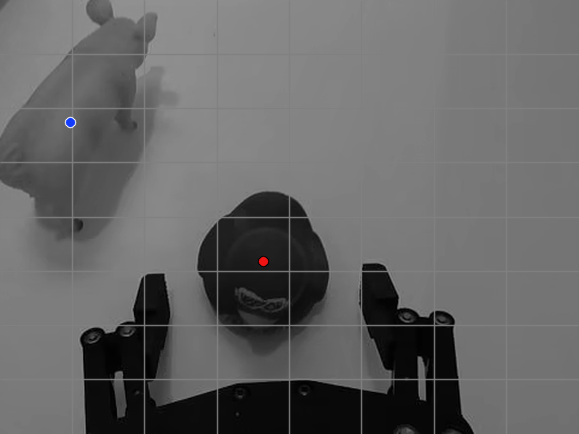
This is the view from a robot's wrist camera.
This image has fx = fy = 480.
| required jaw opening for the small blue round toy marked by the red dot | 4.7 centimeters |
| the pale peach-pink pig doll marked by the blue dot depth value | 16.2 centimeters |
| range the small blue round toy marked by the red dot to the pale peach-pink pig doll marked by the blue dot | 8.0 centimeters |
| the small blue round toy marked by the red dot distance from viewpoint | 15.0 centimeters |
